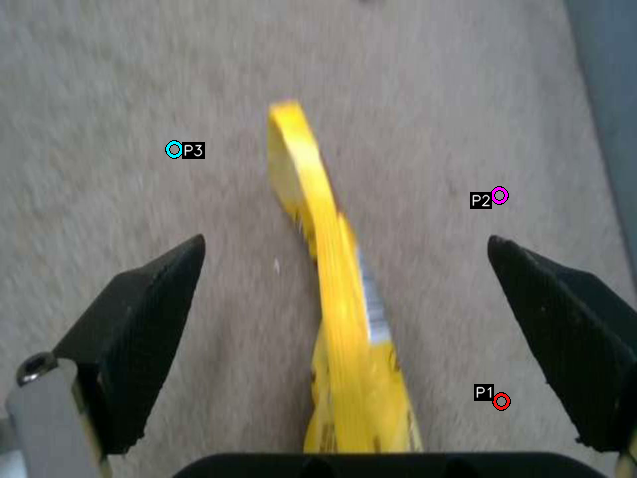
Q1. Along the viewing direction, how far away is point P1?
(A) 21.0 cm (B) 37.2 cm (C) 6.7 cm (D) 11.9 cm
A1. (A)

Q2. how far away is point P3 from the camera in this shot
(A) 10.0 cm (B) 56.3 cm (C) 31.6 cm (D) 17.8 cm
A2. (D)

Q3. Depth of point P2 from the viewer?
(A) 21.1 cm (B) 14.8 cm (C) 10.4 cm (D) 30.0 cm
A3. (D)

